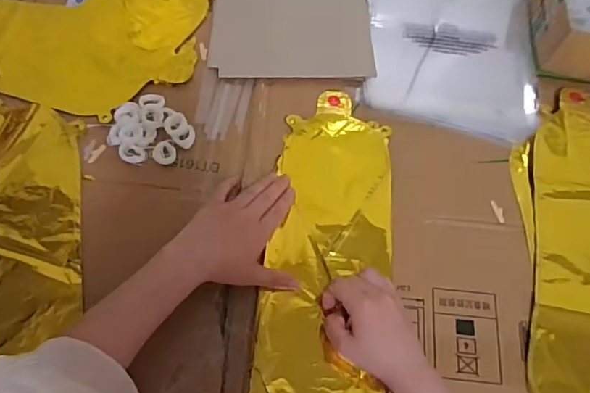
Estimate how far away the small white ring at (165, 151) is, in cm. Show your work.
Edges: (164, 140), (164, 165)
True size ≈ 2.8 cm
Apparent size = 165 - 140 = 25 px
Focal length ≈ 480 px
Depth = focal length * true size / apparent size = 480 * 2.8 / 25 = 53.8 cm
